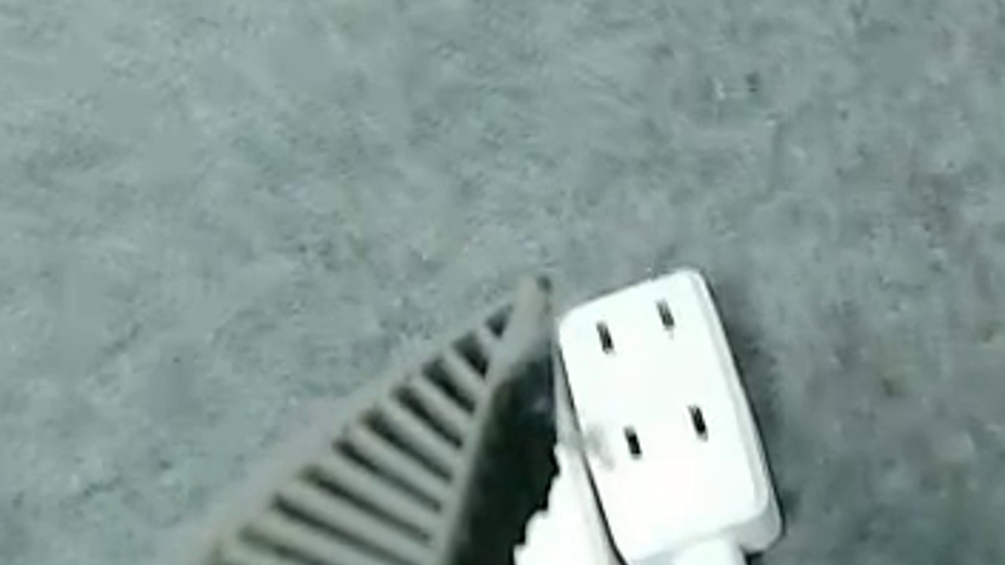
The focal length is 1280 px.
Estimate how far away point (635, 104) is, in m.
0.299
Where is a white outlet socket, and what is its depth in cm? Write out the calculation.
Pixel: (672, 432)
Edge pixels: (589, 472), (751, 418)
Apparent size = sqrt((751 - 589)^2 + (472 - 418)^2) = 171 px
Actual size ≈ 2.9 cm
Depth = focal length * actual size / apparent size = 1280 * 2.9 / 171 = 21.7 cm
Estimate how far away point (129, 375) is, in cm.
27.9
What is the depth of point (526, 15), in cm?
32.6
